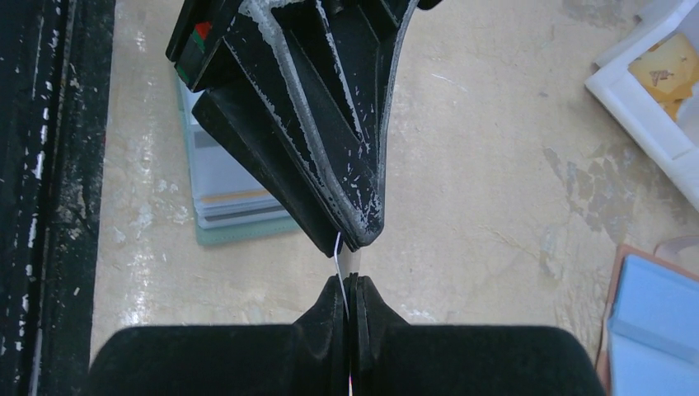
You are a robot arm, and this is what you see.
Seen from the camera, the surface at (x=263, y=137) lies at a depth of 13.2 centimetres.
Between the surface at (x=78, y=185) and the surface at (x=560, y=69), the lens is nearest to the surface at (x=78, y=185).
The distance between the lens and the surface at (x=387, y=251) is 28.5 centimetres.
